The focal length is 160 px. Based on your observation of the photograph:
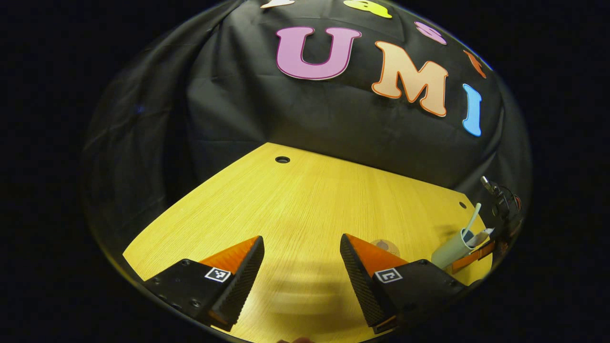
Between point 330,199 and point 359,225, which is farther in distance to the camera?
point 330,199

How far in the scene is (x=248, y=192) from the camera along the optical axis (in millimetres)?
357

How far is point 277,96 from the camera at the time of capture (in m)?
0.525

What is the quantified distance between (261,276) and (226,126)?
667 mm

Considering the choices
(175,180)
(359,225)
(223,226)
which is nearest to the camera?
(223,226)

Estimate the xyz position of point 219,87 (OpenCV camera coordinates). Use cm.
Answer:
(-38.4, -45.1, 50.1)

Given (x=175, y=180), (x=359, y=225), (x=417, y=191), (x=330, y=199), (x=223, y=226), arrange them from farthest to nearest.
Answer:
(x=175, y=180) → (x=417, y=191) → (x=330, y=199) → (x=359, y=225) → (x=223, y=226)

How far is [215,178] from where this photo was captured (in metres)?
0.378

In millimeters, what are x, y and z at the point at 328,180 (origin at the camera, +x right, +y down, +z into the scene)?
(71, 18, 460)

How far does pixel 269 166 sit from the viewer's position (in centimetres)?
48.4

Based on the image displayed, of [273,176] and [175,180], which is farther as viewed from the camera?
[175,180]

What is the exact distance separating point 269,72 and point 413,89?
56.0cm

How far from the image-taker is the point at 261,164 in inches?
19.18

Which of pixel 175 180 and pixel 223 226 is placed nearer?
pixel 223 226

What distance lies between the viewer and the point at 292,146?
2.106 feet

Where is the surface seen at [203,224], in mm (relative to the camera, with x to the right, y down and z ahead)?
(-203, 111, 241)

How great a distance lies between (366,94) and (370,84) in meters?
0.049

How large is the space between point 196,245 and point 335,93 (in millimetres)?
629

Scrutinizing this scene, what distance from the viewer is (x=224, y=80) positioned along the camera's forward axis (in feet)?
1.581

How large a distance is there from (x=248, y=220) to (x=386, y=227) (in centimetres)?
31.5

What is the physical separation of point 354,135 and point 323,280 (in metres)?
0.533

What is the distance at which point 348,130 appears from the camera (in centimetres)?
53.8

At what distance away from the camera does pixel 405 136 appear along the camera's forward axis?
0.478m
